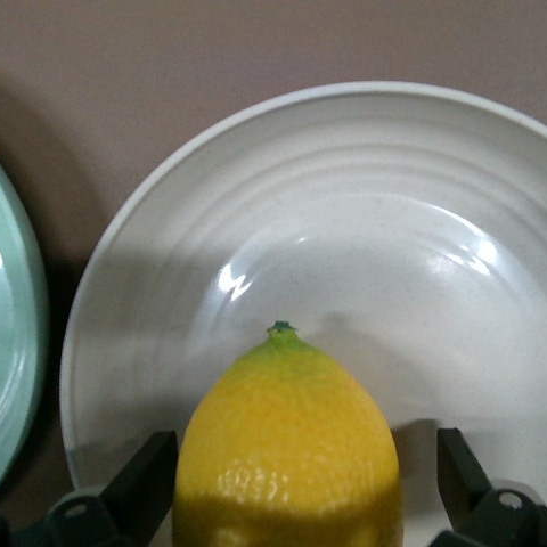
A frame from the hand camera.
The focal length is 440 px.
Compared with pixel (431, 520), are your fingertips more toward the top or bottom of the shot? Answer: top
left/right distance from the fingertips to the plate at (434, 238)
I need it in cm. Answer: right by 4.2 centimetres
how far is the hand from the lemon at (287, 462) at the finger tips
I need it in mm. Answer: 65 millimetres
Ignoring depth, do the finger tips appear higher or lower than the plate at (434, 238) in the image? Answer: lower
